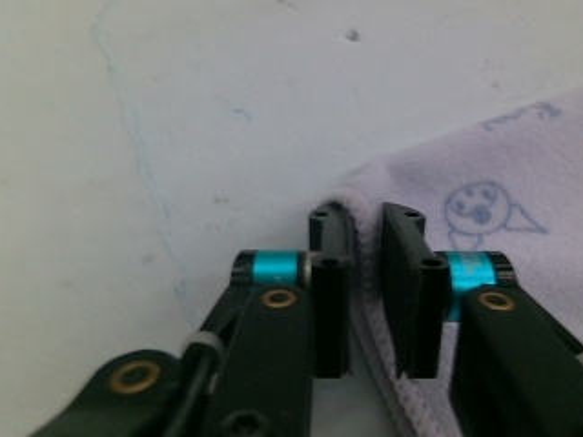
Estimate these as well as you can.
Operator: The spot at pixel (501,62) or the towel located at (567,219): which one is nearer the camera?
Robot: the towel located at (567,219)
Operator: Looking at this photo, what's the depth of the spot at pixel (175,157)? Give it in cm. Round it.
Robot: 13 centimetres
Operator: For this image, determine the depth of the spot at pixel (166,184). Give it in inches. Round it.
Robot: 5 inches
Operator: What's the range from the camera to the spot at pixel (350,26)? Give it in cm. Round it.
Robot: 16 centimetres
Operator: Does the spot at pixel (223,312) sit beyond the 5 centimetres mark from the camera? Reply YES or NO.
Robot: YES
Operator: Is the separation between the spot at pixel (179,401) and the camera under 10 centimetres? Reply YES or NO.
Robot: YES
